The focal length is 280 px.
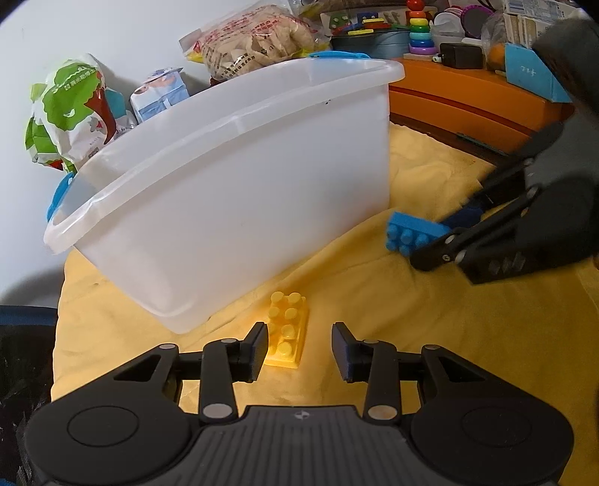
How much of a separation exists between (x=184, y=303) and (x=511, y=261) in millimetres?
205

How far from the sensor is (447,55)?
286 mm

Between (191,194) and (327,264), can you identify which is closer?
(191,194)

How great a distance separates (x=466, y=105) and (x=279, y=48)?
1.119ft

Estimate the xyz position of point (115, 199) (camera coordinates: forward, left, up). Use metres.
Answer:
(0.114, 0.091, 0.033)

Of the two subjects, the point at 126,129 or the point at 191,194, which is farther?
the point at 126,129

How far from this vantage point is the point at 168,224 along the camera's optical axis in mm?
149

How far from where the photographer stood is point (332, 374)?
16.4 centimetres

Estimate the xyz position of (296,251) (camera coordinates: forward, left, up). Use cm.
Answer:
(22.1, 0.2, 1.1)

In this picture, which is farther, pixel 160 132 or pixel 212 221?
pixel 160 132

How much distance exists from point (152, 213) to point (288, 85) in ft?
0.75

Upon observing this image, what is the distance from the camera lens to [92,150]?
35.4 cm

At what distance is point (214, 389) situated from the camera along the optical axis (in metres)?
0.07

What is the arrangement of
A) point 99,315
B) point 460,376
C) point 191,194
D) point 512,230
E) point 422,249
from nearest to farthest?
point 460,376 < point 512,230 < point 191,194 < point 422,249 < point 99,315

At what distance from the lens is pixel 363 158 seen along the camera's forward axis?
0.646 feet

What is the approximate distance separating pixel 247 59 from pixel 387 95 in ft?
1.20

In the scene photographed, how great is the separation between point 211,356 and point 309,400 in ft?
0.30

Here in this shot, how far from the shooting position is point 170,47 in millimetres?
431

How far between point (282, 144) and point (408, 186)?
0.15m

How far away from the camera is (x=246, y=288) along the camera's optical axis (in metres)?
0.22

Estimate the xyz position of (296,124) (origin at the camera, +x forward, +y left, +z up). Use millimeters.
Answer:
(151, 1, 84)

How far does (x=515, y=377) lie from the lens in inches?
4.89

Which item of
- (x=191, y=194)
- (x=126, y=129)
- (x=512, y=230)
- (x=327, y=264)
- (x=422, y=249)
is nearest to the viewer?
(x=512, y=230)
